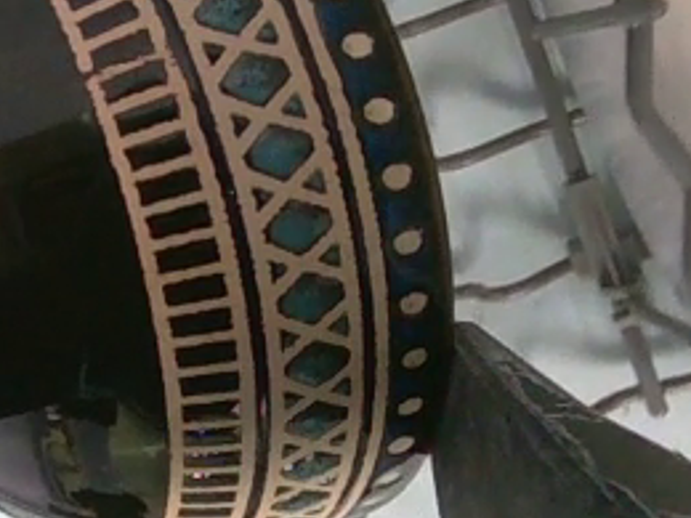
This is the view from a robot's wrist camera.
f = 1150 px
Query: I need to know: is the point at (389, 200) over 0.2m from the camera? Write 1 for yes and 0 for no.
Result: 0
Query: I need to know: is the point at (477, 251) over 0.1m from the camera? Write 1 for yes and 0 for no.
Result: 1
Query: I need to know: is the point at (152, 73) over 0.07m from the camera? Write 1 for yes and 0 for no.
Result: 1
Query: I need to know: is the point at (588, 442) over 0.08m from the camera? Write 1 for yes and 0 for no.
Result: 1
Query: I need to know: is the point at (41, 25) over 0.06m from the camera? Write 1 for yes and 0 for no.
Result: 1
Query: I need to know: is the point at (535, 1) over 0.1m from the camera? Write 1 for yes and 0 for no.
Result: 1
